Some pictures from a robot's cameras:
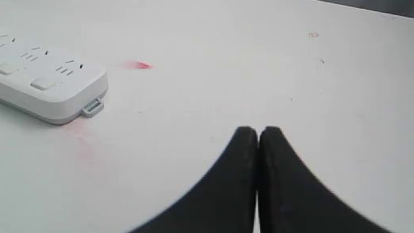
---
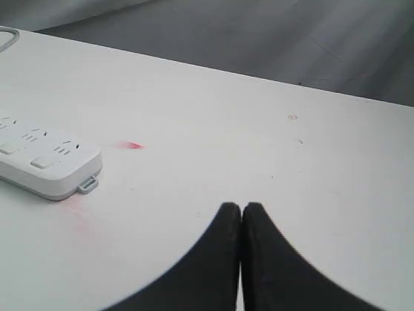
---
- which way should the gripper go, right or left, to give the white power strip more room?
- Right
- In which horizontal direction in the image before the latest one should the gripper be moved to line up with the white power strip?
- Left
